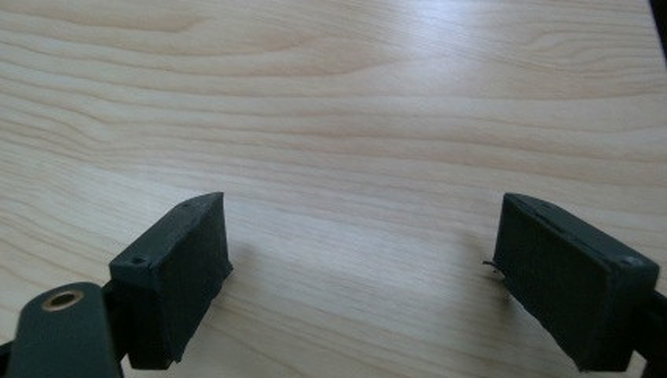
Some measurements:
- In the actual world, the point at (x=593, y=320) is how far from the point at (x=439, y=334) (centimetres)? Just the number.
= 4.2
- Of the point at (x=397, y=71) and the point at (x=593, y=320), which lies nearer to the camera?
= point at (x=593, y=320)
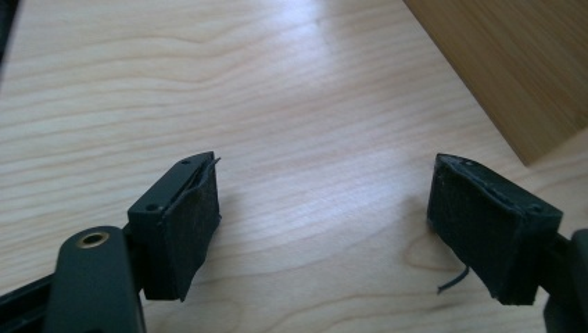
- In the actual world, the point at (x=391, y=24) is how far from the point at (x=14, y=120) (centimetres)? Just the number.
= 17.5
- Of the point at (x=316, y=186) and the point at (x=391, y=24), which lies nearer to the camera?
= point at (x=316, y=186)
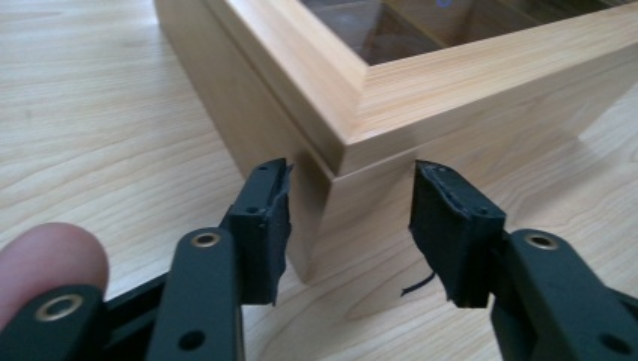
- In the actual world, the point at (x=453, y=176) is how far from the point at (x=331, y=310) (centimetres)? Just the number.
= 8.1
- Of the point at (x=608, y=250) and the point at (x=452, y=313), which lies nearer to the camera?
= point at (x=452, y=313)
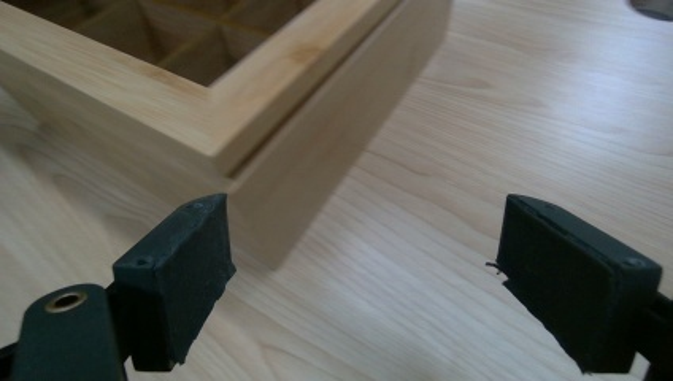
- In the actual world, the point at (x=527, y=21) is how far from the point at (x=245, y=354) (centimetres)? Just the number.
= 32.2
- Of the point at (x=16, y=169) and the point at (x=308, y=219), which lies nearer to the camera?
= point at (x=308, y=219)
